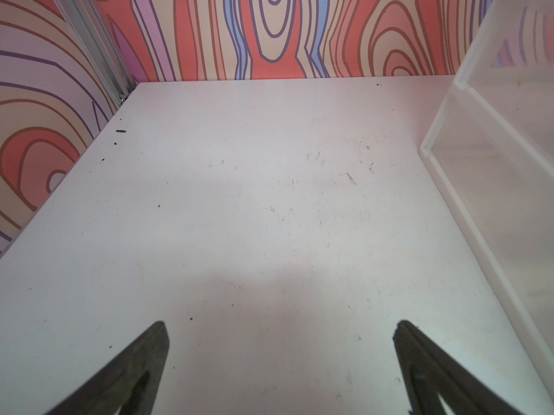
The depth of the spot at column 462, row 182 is 0.19m.
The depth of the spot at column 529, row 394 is 0.13m.
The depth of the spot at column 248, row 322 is 0.16m.
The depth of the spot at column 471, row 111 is 0.18m.
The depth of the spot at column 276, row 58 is 0.38m.
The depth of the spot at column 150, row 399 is 0.09m.
